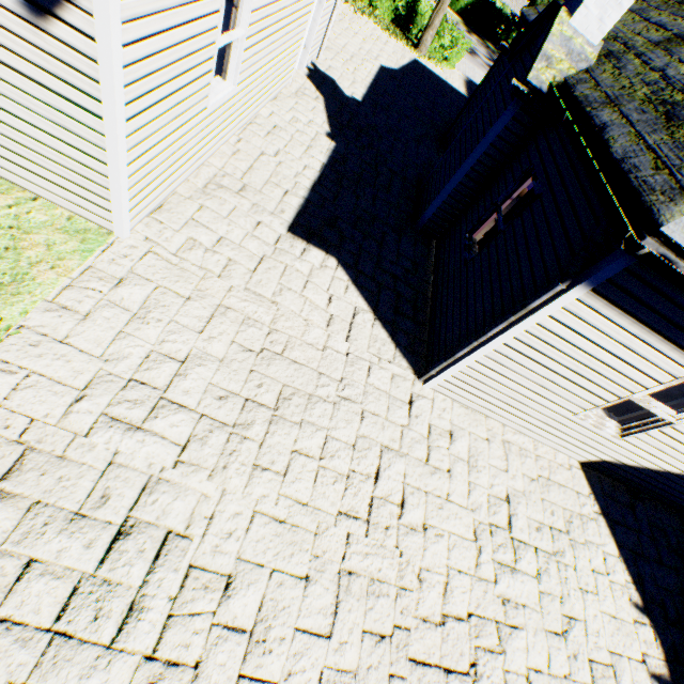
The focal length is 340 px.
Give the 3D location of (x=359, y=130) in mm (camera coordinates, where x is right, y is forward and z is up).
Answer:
(477, 9250, 5709)

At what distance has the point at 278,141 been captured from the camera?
7.26 m

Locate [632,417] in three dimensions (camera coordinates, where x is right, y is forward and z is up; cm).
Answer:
(468, 552, -122)

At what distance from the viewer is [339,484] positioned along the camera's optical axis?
4.14 metres

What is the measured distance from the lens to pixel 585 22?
5.28 metres

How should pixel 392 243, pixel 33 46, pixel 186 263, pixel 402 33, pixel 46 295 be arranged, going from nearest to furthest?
1. pixel 33 46
2. pixel 46 295
3. pixel 186 263
4. pixel 392 243
5. pixel 402 33

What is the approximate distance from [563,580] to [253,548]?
4.51 m

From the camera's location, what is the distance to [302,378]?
4645 mm

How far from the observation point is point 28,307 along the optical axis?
3619 millimetres

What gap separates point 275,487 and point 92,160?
13.4ft

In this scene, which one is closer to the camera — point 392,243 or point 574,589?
point 574,589

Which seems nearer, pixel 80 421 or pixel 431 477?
pixel 80 421

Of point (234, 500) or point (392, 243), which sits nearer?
point (234, 500)

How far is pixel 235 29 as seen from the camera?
200 inches

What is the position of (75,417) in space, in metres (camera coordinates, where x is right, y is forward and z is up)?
(-2.59, 3.32, -0.73)

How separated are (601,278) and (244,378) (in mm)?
4074

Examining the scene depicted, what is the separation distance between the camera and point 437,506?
181 inches

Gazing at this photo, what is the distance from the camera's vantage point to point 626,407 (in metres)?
5.41

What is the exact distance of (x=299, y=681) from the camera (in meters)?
3.08

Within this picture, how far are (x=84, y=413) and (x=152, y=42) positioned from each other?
3.64 m

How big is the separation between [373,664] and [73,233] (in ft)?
19.3

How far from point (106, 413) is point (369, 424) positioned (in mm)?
3075

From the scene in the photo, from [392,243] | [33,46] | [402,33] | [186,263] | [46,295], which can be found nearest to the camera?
[33,46]
